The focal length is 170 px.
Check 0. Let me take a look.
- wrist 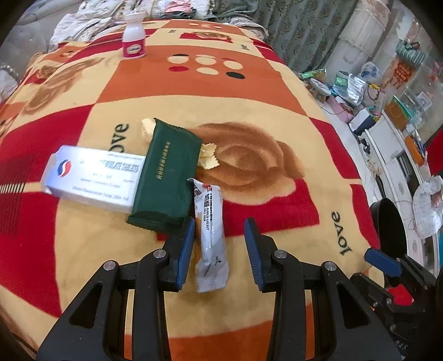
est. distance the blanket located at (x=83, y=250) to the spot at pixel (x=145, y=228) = 6 centimeters
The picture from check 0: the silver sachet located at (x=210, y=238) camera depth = 11 centimeters
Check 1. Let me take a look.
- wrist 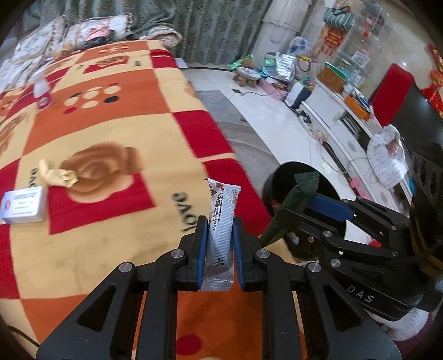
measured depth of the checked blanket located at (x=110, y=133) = 23 centimeters
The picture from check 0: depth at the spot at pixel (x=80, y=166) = 11 centimeters
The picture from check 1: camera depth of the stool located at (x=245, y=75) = 150 centimeters
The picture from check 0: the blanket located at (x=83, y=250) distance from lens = 10 centimeters
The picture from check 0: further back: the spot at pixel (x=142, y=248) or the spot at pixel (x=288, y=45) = the spot at pixel (x=288, y=45)
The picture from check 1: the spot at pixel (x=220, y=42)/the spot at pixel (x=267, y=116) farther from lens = the spot at pixel (x=220, y=42)
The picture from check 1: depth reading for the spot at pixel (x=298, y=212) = 12 centimeters
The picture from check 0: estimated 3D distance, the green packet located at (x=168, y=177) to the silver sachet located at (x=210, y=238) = 5 centimeters
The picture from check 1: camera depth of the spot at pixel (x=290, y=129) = 135 centimeters
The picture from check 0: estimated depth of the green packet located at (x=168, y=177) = 12 centimeters
